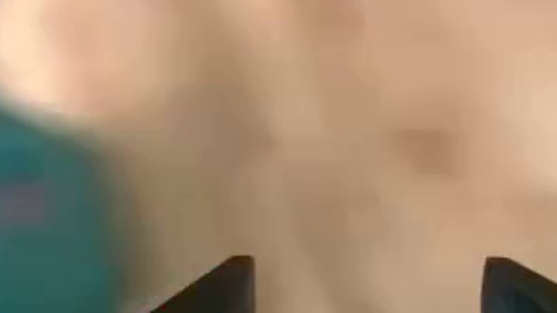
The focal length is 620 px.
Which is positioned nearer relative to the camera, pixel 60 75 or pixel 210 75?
pixel 210 75

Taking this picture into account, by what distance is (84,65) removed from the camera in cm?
52.3

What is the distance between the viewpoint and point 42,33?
576 mm

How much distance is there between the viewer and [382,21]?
13.90 inches

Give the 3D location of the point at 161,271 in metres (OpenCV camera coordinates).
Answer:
(-0.076, 0.076, 0.409)

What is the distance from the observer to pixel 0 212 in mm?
317

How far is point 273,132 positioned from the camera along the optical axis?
0.381 m

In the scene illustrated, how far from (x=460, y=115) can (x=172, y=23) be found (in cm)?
24.4

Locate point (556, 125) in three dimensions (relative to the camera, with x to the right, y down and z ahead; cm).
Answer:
(12.8, -1.5, 27.8)

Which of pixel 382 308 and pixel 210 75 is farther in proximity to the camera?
pixel 210 75

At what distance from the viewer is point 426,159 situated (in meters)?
0.314

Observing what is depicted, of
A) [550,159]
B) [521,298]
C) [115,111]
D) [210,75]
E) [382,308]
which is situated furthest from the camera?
[115,111]

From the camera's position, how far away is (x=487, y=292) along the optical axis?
0.332 feet

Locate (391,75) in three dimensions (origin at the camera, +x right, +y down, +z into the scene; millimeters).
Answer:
(63, -44, 340)

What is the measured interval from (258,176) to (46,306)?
0.138m

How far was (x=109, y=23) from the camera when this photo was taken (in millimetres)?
517

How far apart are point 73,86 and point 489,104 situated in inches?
13.95

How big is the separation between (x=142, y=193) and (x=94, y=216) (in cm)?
6.2

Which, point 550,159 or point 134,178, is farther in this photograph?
point 134,178

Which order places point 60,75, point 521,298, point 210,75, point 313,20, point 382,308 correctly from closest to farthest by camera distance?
1. point 521,298
2. point 382,308
3. point 313,20
4. point 210,75
5. point 60,75

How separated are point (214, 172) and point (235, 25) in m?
0.102

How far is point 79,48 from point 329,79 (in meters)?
0.263

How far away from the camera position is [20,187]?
0.335m
